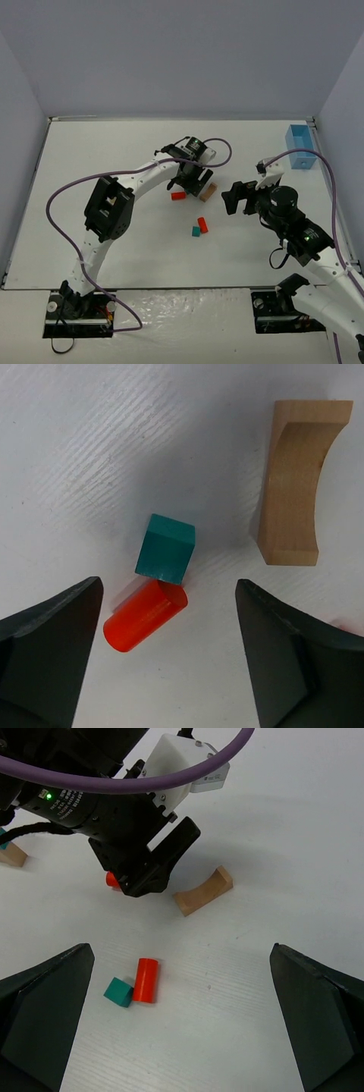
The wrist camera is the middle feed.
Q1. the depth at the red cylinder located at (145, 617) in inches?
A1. 6.4

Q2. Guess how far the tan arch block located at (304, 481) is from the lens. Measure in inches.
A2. 5.7

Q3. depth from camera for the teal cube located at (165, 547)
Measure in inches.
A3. 5.7

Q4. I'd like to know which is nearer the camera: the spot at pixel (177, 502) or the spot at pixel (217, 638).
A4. spot at pixel (177, 502)

